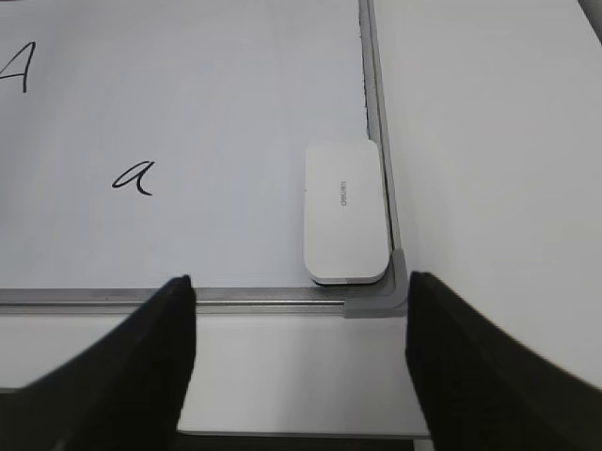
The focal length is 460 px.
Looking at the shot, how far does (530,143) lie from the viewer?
414 mm

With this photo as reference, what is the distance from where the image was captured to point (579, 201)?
0.374 m

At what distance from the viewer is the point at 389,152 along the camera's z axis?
1.361ft

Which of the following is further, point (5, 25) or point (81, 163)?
point (5, 25)

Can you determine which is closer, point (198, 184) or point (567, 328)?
point (567, 328)

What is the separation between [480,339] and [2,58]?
0.632 meters

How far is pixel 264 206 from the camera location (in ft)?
1.282

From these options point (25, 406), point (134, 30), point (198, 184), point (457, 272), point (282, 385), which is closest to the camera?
point (25, 406)

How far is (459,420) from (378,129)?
0.360 m

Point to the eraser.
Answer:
(345, 212)

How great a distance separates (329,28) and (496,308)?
36.3cm

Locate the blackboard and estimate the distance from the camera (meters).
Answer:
[227,94], 0.480 meters

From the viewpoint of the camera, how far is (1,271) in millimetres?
372

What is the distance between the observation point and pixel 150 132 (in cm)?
45.4

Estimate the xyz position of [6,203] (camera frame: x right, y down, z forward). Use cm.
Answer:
(-26.4, -0.4, 41.4)

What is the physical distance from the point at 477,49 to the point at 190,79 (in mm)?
309

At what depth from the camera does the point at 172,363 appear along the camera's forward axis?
0.100m

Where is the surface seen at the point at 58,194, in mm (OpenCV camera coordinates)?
(-218, -13, 416)

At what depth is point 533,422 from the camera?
0.063m
